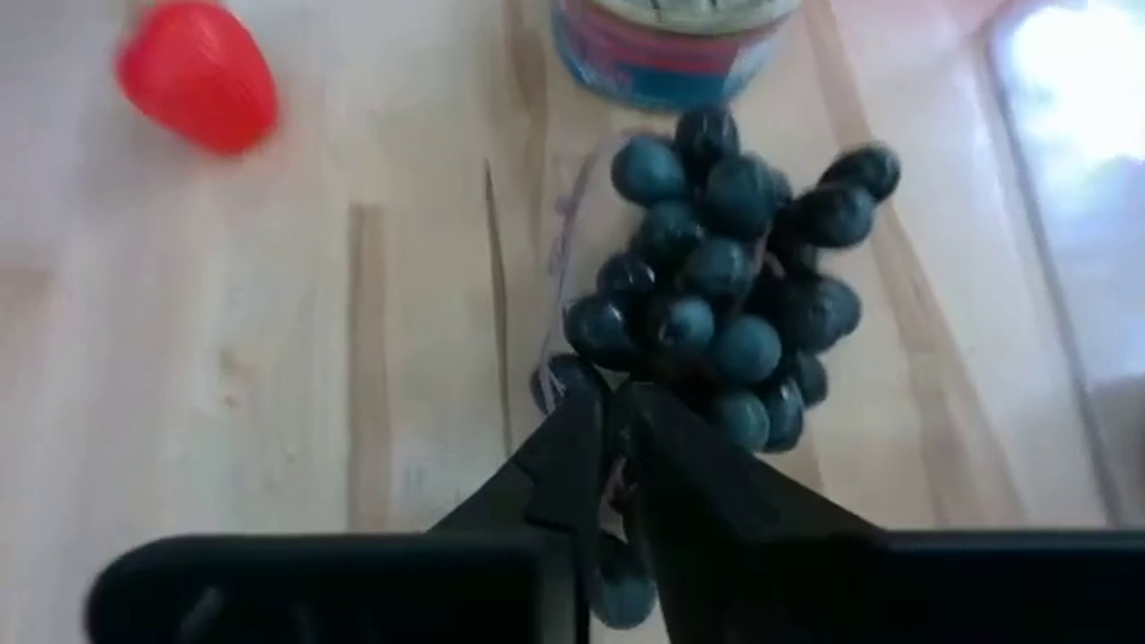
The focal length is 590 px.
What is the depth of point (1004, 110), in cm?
20.4
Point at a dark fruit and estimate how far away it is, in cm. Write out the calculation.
Location: (650, 181)
Edges: (613, 177), (679, 162)
Size in pixels = √((679 − 613)² + (177 − 162)²) = 68 px
True size ≈ 1.7 cm
Depth = focal length × true size ÷ size in pixels = 590 × 1.7 ÷ 68 = 14.8 cm
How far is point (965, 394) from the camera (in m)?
0.172
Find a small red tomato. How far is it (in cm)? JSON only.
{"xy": [192, 72], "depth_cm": 16.8}
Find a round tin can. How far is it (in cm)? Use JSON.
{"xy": [670, 54], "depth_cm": 16.9}
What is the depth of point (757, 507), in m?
0.063
